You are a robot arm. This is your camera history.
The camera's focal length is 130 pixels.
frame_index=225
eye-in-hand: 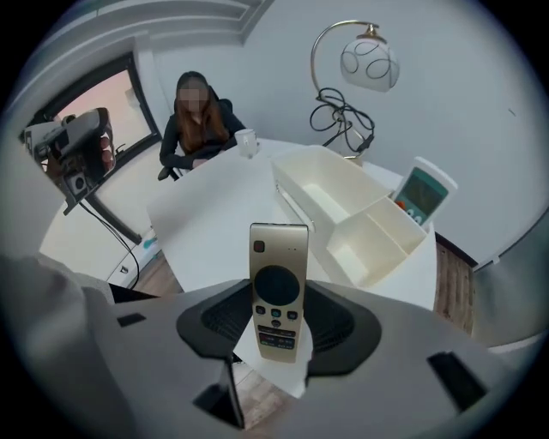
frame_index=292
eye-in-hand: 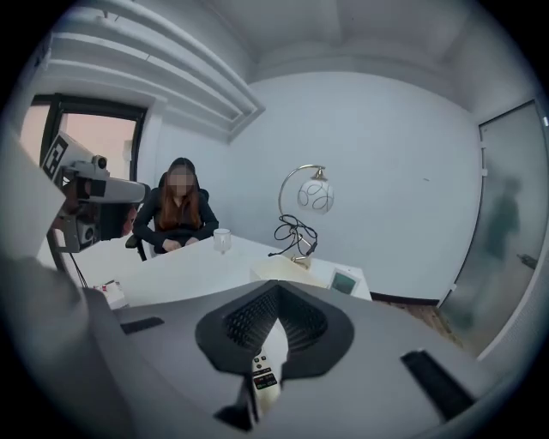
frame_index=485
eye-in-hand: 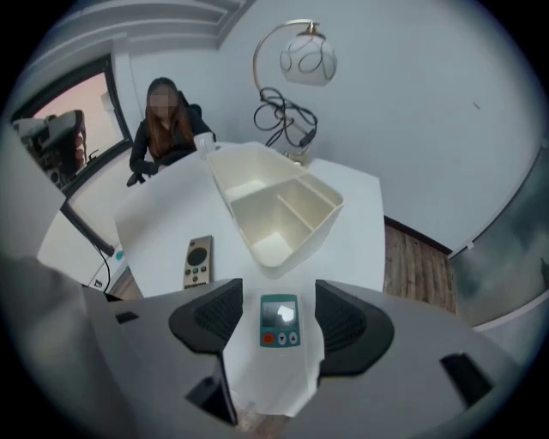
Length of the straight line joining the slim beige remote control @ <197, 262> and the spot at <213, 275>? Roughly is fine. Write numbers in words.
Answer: three centimetres
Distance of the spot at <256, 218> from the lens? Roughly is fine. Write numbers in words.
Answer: eighteen centimetres
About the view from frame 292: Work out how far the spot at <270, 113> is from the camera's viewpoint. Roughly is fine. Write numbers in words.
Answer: one hundred twenty-eight centimetres
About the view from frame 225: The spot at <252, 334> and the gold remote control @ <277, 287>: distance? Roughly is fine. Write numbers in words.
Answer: twelve centimetres
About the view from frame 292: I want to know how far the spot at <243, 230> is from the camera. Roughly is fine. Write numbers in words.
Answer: one hundred seventy centimetres
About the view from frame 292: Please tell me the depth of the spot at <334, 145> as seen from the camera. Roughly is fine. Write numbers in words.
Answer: one hundred eleven centimetres
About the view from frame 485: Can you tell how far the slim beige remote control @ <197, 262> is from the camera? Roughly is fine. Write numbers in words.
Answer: eighteen centimetres
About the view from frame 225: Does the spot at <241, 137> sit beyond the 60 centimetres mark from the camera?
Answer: no
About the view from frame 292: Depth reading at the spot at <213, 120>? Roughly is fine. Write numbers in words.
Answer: one hundred twenty-five centimetres
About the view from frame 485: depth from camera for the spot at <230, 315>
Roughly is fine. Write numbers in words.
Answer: seven centimetres
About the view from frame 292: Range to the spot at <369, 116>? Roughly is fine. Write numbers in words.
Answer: ninety-one centimetres
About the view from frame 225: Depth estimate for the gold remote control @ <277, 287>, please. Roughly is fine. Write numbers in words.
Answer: ten centimetres
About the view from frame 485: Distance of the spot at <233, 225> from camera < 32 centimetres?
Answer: yes
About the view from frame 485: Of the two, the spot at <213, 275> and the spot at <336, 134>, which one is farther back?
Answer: the spot at <336, 134>
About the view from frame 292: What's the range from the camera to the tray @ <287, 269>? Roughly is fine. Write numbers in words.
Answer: thirty-eight centimetres
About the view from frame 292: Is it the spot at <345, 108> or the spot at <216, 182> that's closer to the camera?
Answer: the spot at <345, 108>
